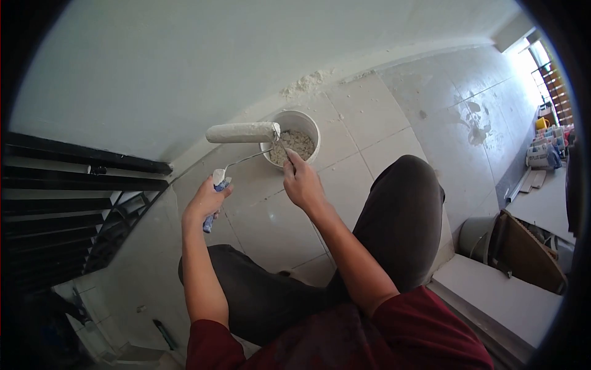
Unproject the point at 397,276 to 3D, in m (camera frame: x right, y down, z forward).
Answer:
(0.205, 0.169, 0.300)

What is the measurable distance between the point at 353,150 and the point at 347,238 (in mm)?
477

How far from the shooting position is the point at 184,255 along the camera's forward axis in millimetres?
319

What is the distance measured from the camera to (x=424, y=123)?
2.396 ft

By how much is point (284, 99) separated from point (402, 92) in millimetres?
601

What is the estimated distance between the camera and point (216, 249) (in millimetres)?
442

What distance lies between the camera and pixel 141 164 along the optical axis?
0.544 metres

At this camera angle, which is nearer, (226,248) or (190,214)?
(190,214)

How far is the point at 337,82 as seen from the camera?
711mm

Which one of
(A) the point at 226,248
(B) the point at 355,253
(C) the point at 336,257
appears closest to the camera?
(B) the point at 355,253

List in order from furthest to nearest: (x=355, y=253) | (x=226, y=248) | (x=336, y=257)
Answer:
(x=226, y=248) → (x=336, y=257) → (x=355, y=253)

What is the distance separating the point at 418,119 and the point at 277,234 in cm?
85.7

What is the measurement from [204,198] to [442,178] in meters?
0.970

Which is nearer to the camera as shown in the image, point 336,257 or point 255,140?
point 336,257

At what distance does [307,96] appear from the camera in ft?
2.360

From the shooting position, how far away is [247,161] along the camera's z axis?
717 mm

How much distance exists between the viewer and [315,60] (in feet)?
2.220

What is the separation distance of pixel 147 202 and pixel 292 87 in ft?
2.621

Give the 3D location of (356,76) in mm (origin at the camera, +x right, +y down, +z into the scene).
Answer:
(293, -515, 721)

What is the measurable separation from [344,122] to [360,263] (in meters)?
0.588

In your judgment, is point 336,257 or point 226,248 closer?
point 336,257

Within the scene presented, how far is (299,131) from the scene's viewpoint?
71.8 cm

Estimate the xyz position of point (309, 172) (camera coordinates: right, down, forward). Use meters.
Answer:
(0.034, -0.033, 0.374)
